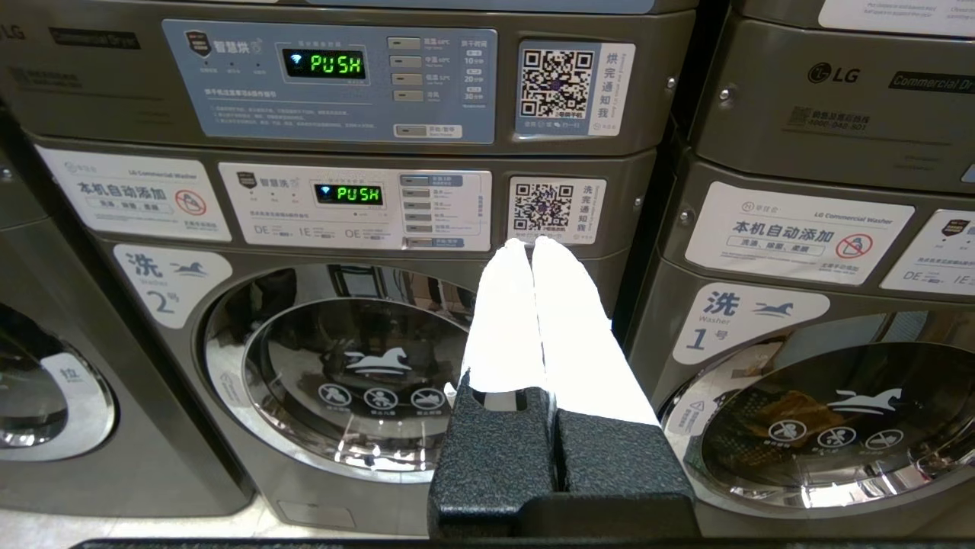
The width across the QR sticker at pixel (557,69) works out to 63 millimeters.
The distance from the camera to the QR sticker at pixel (557,69) is 441 millimeters.
